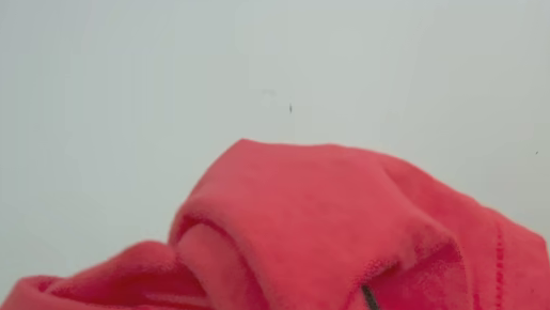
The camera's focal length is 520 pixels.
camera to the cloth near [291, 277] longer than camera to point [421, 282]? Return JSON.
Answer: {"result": false}
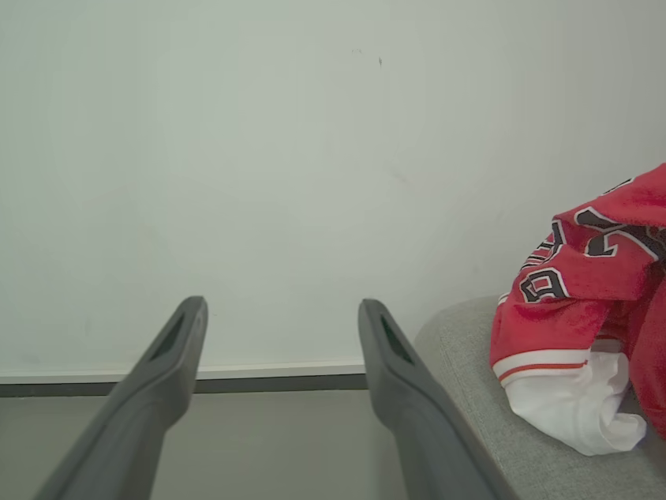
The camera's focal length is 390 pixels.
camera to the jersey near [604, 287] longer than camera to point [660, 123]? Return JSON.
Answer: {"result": false}
